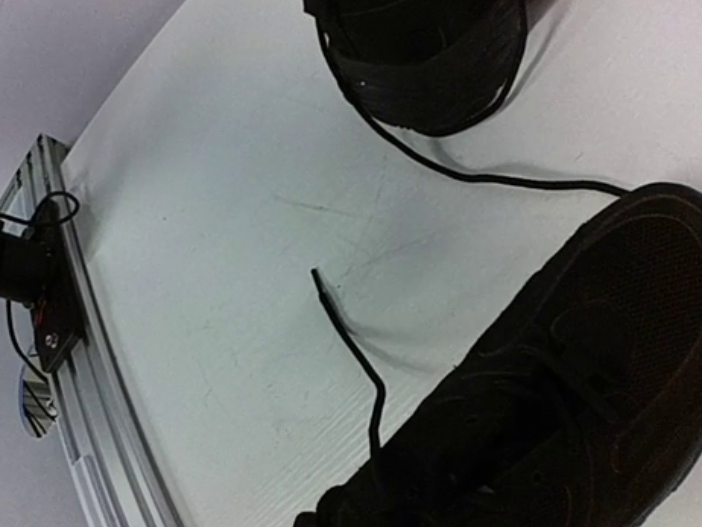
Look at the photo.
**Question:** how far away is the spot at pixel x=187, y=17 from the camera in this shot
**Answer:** 49.5 centimetres

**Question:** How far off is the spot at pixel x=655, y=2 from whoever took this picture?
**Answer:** 24.4 centimetres

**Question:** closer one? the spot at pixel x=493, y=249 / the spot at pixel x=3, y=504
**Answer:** the spot at pixel x=493, y=249

